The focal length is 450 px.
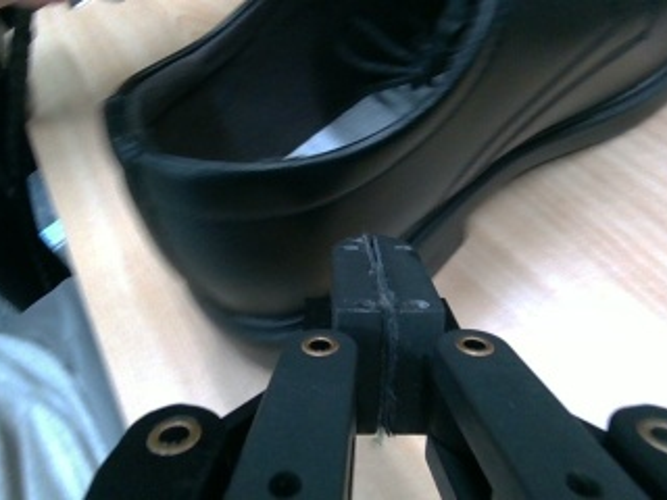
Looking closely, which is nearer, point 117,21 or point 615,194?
point 615,194

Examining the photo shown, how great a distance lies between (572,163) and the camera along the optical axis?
0.178 metres

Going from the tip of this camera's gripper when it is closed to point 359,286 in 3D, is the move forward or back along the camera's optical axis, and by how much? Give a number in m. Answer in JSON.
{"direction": "back", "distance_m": 0.027}

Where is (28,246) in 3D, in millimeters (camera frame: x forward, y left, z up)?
(364, 247, 2)

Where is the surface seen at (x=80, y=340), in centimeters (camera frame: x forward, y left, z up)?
(24.7, 13.9, -5.0)

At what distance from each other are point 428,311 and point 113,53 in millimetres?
326

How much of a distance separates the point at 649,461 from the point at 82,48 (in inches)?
15.51

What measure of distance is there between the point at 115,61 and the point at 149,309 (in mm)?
202

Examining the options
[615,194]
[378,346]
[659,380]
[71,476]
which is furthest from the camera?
[71,476]

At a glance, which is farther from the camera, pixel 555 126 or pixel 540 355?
pixel 555 126

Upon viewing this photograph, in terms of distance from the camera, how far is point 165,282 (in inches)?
7.97

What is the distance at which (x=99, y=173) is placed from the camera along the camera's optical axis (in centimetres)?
25.3

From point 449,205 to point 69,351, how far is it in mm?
221

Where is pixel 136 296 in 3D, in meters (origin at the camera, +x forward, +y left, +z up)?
(0.203, 0.089, -0.021)

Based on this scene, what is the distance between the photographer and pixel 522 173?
181 millimetres

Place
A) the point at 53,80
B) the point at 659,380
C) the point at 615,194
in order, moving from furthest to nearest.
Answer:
the point at 53,80, the point at 615,194, the point at 659,380

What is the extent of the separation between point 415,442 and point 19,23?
306 millimetres

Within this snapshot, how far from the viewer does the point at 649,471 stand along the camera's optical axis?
2.01 inches

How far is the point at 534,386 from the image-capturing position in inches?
2.47

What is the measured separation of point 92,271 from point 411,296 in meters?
0.189

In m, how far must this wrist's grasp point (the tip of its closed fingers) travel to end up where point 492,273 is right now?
0.072

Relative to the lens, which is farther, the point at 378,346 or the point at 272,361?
the point at 272,361

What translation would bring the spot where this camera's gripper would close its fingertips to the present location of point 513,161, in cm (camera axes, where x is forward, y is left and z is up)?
(5.7, -5.9, 3.9)

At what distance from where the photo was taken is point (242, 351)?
17.6 centimetres

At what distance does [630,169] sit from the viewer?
0.170 metres

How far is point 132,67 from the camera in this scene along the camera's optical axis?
298 millimetres

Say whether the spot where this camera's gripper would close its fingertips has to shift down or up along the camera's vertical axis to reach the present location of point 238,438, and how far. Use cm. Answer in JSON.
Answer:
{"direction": "down", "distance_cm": 1.9}
